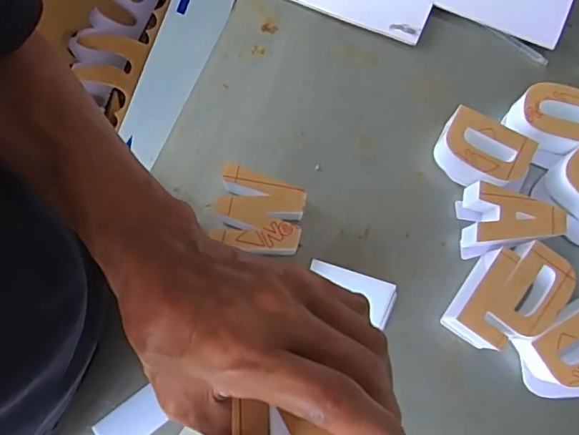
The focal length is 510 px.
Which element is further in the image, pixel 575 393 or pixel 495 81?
pixel 495 81

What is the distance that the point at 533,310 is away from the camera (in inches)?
18.14

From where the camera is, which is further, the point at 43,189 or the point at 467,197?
the point at 467,197

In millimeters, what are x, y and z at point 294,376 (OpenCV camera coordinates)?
(2, 60, 195)

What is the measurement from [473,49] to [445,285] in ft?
0.838

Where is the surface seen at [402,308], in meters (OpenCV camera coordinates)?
(0.111, 0.089, 0.501)

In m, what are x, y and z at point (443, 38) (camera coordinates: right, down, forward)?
(0.166, -0.192, 0.552)

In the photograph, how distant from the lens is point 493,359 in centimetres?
49.4

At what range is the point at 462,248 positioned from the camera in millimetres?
513

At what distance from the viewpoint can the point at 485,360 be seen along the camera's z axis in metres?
0.492

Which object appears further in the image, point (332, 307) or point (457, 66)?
point (457, 66)

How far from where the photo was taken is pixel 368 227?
1.703 feet

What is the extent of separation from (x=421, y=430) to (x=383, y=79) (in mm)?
354

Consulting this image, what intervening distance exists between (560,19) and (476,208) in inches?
8.93

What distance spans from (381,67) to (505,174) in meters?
0.174

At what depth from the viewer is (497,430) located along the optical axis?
1.577 feet

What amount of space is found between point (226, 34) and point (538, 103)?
327 mm

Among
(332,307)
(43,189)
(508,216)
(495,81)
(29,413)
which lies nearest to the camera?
(332,307)

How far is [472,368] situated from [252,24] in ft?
1.382

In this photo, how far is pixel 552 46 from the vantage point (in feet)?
1.800

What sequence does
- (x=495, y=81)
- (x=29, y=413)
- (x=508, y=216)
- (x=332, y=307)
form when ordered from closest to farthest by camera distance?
1. (x=332, y=307)
2. (x=29, y=413)
3. (x=508, y=216)
4. (x=495, y=81)

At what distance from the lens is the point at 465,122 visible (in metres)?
0.497

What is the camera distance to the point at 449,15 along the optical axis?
1.826 feet
